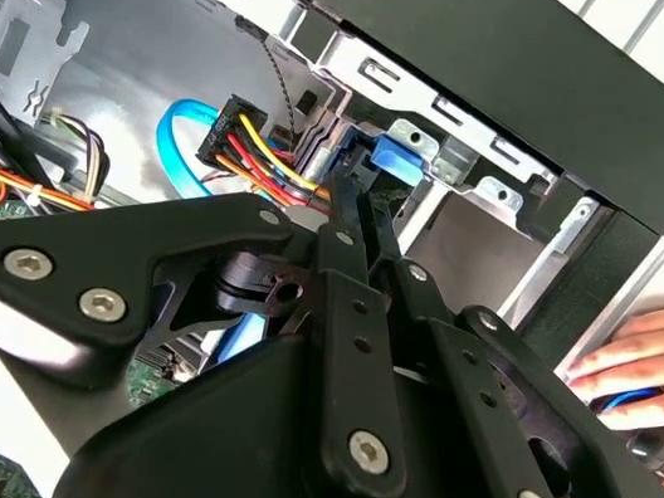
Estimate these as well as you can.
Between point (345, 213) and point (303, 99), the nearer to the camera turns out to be point (345, 213).
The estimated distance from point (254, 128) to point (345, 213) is 4.6 centimeters.
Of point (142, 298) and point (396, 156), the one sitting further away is point (396, 156).
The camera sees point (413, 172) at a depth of 15.8 centimeters.
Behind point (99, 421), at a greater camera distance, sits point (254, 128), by 9.3 centimeters.
